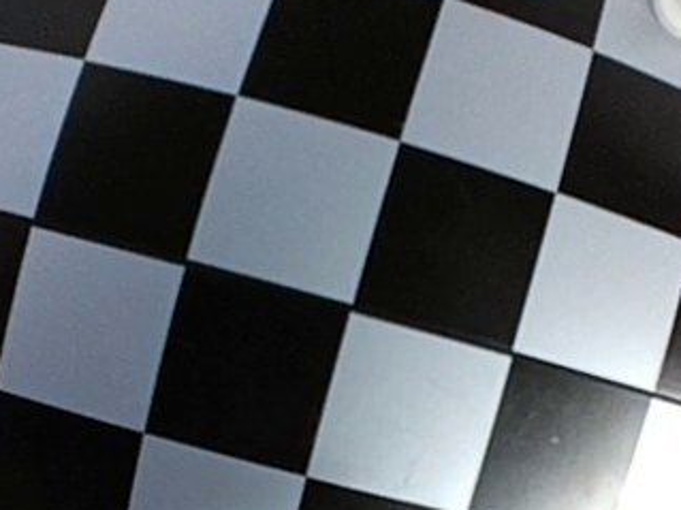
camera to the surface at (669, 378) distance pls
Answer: roughly 133 mm
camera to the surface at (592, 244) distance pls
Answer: roughly 134 mm
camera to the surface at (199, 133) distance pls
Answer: roughly 132 mm
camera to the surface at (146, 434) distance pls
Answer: roughly 128 mm
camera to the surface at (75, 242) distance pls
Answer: roughly 130 mm
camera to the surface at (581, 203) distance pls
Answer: roughly 134 mm
